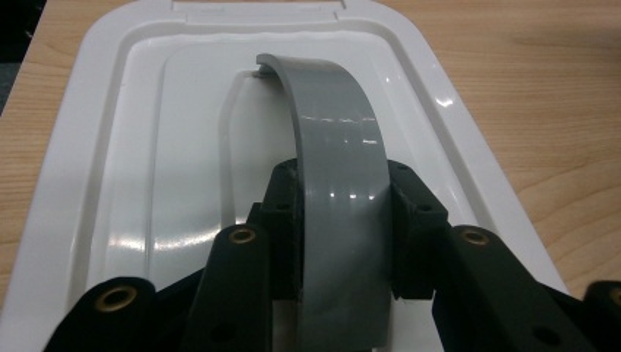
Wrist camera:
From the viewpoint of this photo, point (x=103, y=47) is 14.8cm away.
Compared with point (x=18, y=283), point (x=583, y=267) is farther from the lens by 3.1cm.
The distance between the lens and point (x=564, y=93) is 17.8cm.
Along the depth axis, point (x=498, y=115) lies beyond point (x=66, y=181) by 4.9cm.
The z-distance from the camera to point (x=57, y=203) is 11.0cm.
